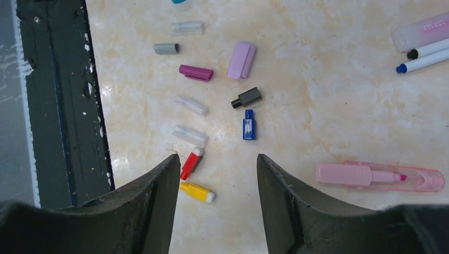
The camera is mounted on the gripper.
Q: Sideways move to line up with the yellow cap near (x=197, y=191), please. (Unit: centimetres)
A: left 2.7 cm
Q: gripper has to go left to reach the magenta cap near (x=196, y=72)?
A: yes
Q: Tell me the along-axis distance from the gripper's tips to the pink highlighter. (Unit: centimetres)
A: 2.3 cm
Q: Compute the lateral displacement of the red cap near (x=190, y=162) from the center of the fingertips. (Unit: centimetres)
A: left 3.5 cm
Q: From the jaws, how far left or right is the blue cap near (x=249, y=128) in centimetres?
A: right 3.1 cm
Q: distance left right from fingers to the black rail in centimetres?
A: left 23.3 cm
Q: Approach-axis distance from fingertips to the blue cap near (x=249, y=128), please. (Unit: centimetres)
A: 8.1 cm
